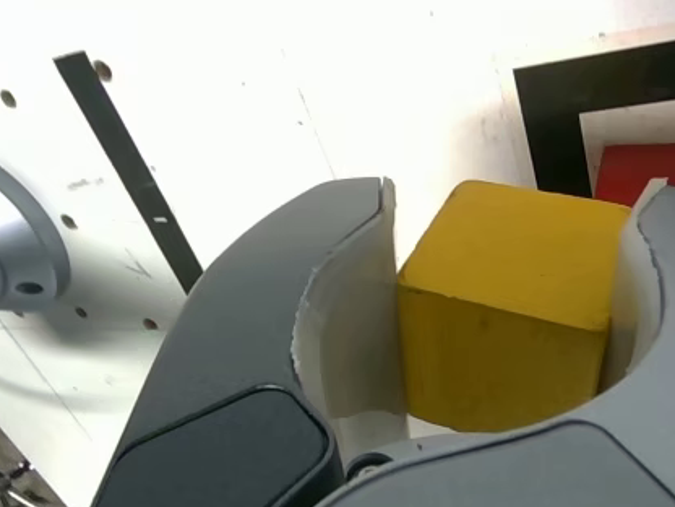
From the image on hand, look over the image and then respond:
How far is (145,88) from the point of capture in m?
0.266

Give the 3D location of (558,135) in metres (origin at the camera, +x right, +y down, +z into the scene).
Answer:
(0.074, -0.039, 0.204)

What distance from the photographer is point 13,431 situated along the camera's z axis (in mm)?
530

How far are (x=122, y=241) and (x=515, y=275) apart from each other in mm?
260

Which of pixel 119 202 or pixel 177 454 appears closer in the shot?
pixel 177 454

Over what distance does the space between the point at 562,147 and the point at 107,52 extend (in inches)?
7.20

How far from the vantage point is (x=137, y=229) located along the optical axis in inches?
12.64

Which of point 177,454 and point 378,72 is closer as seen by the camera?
point 177,454

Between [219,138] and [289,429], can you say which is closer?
[289,429]

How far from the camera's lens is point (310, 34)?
221 mm

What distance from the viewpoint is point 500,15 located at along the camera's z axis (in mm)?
190

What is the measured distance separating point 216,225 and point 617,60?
18.5 centimetres

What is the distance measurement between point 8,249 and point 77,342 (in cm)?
8.7

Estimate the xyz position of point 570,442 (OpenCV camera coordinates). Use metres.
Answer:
(0.022, 0.018, 0.059)

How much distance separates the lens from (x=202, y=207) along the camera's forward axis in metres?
0.293

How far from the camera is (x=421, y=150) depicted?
0.752 ft

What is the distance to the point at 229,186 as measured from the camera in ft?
0.913

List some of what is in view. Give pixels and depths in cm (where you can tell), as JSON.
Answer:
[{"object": "yellow cube", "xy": [515, 306], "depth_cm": 10.7}, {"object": "red cube", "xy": [669, 171]}]
